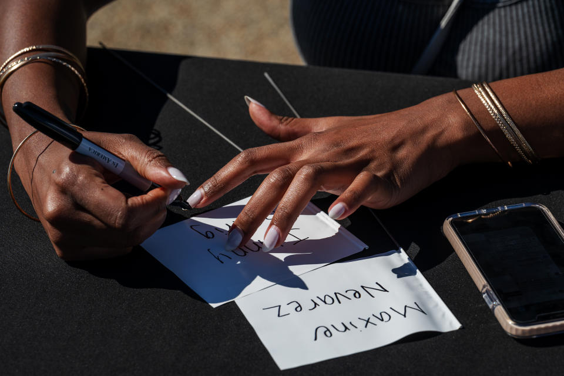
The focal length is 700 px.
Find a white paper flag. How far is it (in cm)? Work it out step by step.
Pixel: (248, 259)
Opposite edges: (151, 254), (365, 245)
Size in pixels = √((365 - 151)² + (254 - 245)²) = 214 px
Actual size ≈ 12.9 cm
Depth = focal length × actual size / size in pixels = 700 × 12.9 / 214 = 42.2 cm
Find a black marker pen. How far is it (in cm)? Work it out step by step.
Pixel: (83, 146)
Opposite edges: (16, 103), (190, 208)
Size in pixels = √((190 - 16)² + (208 - 103)²) = 203 px
Actual size ≈ 11.5 cm
Depth = focal length × actual size / size in pixels = 700 × 11.5 / 203 = 39.7 cm
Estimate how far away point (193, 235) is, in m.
0.44
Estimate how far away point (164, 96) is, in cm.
54.3
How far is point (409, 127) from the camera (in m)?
0.47
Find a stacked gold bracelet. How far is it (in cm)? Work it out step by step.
Pixel: (505, 122)
Opposite edges: (477, 83), (533, 162)
Size in pixels = √((533 - 477)² + (162 - 83)²) = 97 px
Actual size ≈ 6.6 cm
Depth = focal length × actual size / size in pixels = 700 × 6.6 / 97 = 47.6 cm
